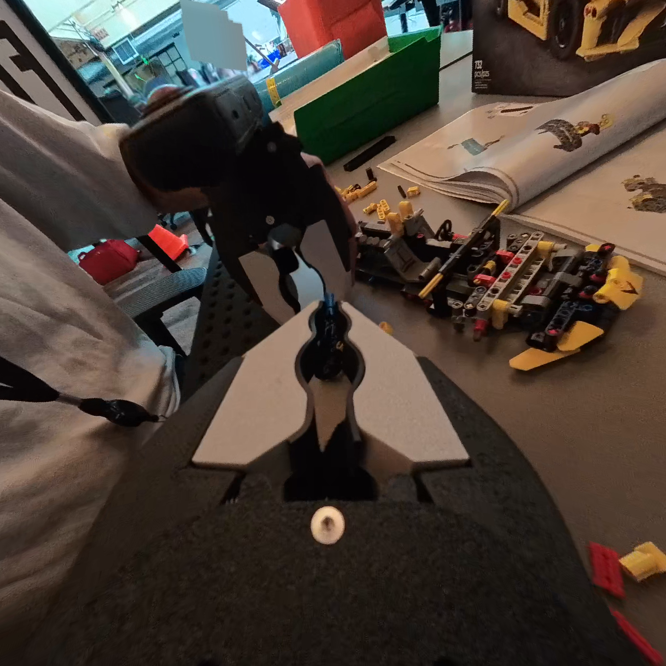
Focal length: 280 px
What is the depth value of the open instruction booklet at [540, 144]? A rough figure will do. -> 10 in
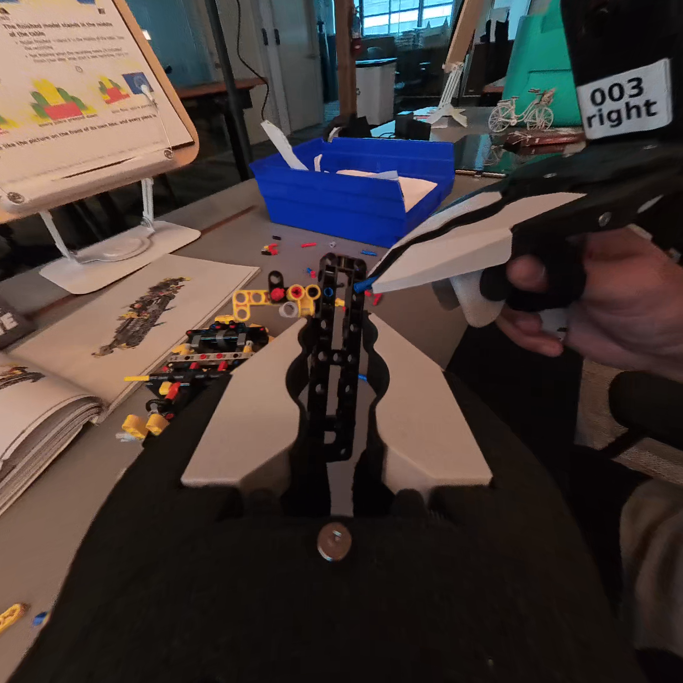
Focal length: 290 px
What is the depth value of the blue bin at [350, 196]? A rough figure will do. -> 16 in
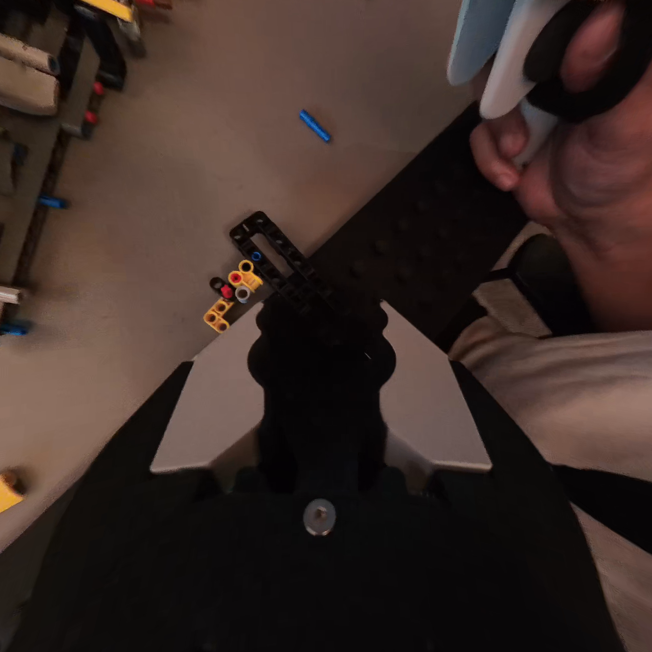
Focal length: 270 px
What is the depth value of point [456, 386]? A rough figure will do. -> 3 in
